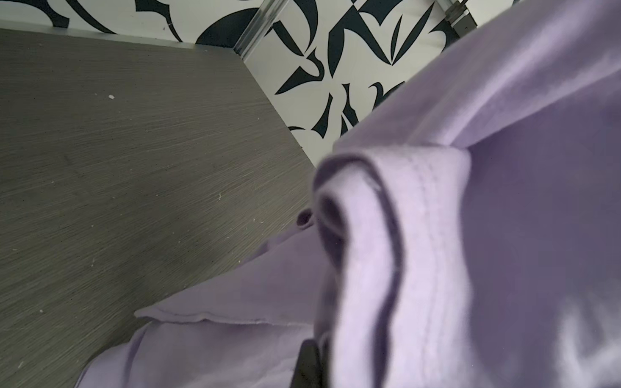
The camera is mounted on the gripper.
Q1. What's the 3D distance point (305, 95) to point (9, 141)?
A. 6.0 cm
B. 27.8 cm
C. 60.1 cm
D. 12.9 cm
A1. C. 60.1 cm

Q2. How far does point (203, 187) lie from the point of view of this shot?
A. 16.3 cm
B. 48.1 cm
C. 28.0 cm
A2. B. 48.1 cm

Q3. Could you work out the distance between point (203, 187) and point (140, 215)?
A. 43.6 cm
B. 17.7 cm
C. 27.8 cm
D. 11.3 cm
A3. D. 11.3 cm

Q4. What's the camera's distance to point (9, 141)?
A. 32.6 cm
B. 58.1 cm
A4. A. 32.6 cm

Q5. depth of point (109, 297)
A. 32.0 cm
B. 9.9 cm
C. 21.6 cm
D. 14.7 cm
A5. A. 32.0 cm

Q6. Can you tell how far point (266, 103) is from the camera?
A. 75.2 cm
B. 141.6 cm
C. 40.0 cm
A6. A. 75.2 cm

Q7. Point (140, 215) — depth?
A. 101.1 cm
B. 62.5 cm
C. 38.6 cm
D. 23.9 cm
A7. C. 38.6 cm

